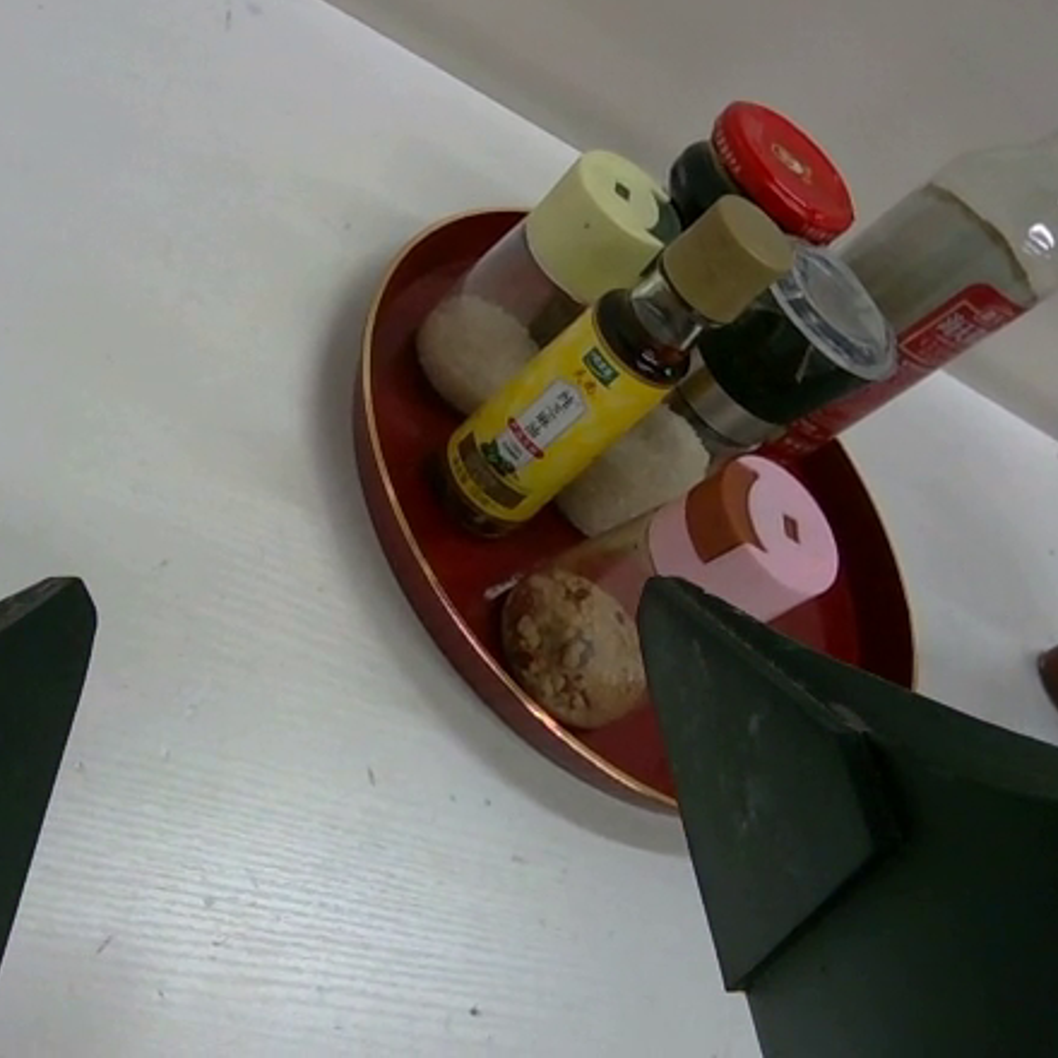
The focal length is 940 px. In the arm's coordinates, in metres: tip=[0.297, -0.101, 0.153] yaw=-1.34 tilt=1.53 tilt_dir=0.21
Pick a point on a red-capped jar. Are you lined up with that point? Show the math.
Red-capped jar: at (758, 157)
Where the gripper would land if lowered straight down: (107, 832)
Error right in the image ≈ 0.154 m
Error up in the image ≈ 0.225 m
Image right, in the arm's axes = (cos(yaw), sin(yaw)) = (cos(-1.34), sin(-1.34)) = (0.229, -0.973)
Image up, in the arm's axes = (-sin(yaw), cos(yaw)) = (0.973, 0.229)
Move = error right × image right + error up × image up = 0.154 × (0.229, -0.973) + 0.225 × (0.973, 0.229) = (0.254, -0.098) m
Goal = tip + move = (0.297, -0.101) + (0.254, -0.098) = (0.551, -0.199) m
Distance to move = √(0.254² + (-0.098)²) = 0.272 m
Lined up (within 0.02 m)? 0.272 ≥ 0.02, so no
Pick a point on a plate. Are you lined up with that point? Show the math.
Plate: at (421, 559)
Where the gripper would land if lowered straight down: (107, 832)
Error right in the image ≈ 0.081 m
Error up in the image ≈ 0.095 m
Image right, in the arm's axes = (cos(yaw), sin(yaw)) = (cos(-1.34), sin(-1.34)) = (0.229, -0.973)
Image up, in the arm's axes = (-sin(yaw), cos(yaw)) = (0.973, 0.229)
Move = error right × image right + error up × image up = 0.081 × (0.229, -0.973) + 0.095 × (0.973, 0.229) = (0.111, -0.057) m
Goal = tip + move = (0.297, -0.101) + (0.111, -0.057) = (0.408, -0.158) m
Distance to move = √(0.111² + (-0.057)²) = 0.125 m
Lined up (within 0.02 m)? 0.125 ≥ 0.02, so no
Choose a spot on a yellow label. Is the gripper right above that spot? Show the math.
Yellow label: at (571, 402)
Where the gripper would land if lowered straight down: (107, 832)
Error right in the image ≈ 0.102 m
Error up in the image ≈ 0.129 m
Image right, in the arm's axes = (cos(yaw), sin(yaw)) = (cos(-1.34), sin(-1.34)) = (0.229, -0.973)
Image up, in the arm's axes = (-sin(yaw), cos(yaw)) = (0.973, 0.229)
Move = error right × image right + error up × image up = 0.102 × (0.229, -0.973) + 0.129 × (0.973, 0.229) = (0.149, -0.070) m
Goal = tip + move = (0.297, -0.101) + (0.149, -0.070) = (0.446, -0.171) m
Distance to move = √(0.149² + (-0.070)²) = 0.165 m
Lined up (within 0.02 m)? 0.165 ≥ 0.02, so no
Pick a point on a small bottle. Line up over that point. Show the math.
Small bottle: at (626, 354)
Where the gripper would land if lowered straight down: (107, 832)
Error right in the image ≈ 0.103 m
Error up in the image ≈ 0.130 m
Image right, in the arm's axes = (cos(yaw), sin(yaw)) = (cos(-1.34), sin(-1.34)) = (0.229, -0.973)
Image up, in the arm's axes = (-sin(yaw), cos(yaw)) = (0.973, 0.229)
Move = error right × image right + error up × image up = 0.103 × (0.229, -0.973) + 0.130 × (0.973, 0.229) = (0.150, -0.070) m
Goal = tip + move = (0.297, -0.101) + (0.150, -0.070) = (0.447, -0.171) m
Distance to move = √(0.150² + (-0.070)²) = 0.166 m
Lined up to begin with (within 0.02 m)? 0.166 ≥ 0.02, so no
